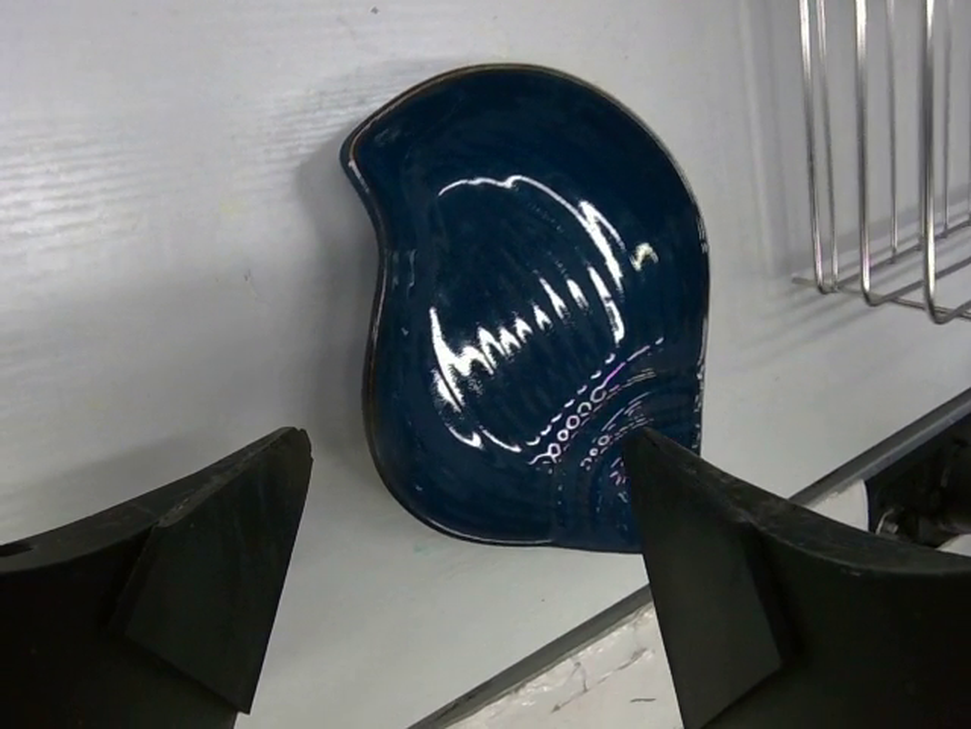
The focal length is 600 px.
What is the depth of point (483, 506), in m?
0.208
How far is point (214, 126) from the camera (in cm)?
17.4
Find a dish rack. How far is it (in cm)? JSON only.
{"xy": [905, 251], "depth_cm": 37.3}
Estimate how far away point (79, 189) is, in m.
0.160
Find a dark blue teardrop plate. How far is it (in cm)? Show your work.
Position in the image: (540, 302)
Edges: (511, 66), (555, 544)
Span in pixels = √((555 - 511)² + (544 - 66)²) = 480 px
Actual span ≈ 16.8 cm
Depth = focal length · actual span / span in pixels = 600 · 16.8 / 480 = 21.0 cm
